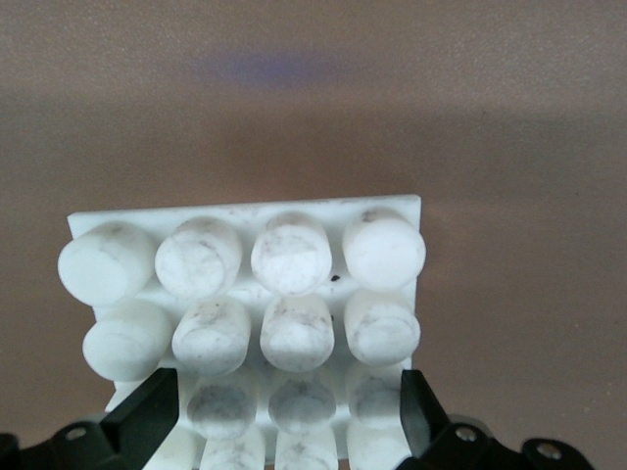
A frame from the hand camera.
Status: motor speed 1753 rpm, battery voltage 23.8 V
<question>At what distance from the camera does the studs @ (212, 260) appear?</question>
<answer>around 124 mm</answer>
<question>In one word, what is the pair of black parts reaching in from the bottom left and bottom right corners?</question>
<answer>Gripper</answer>
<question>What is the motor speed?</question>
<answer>1753 rpm</answer>
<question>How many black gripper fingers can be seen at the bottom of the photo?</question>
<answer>Two gripper fingers</answer>
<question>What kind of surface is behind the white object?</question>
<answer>It is a plain brown surface.</answer>
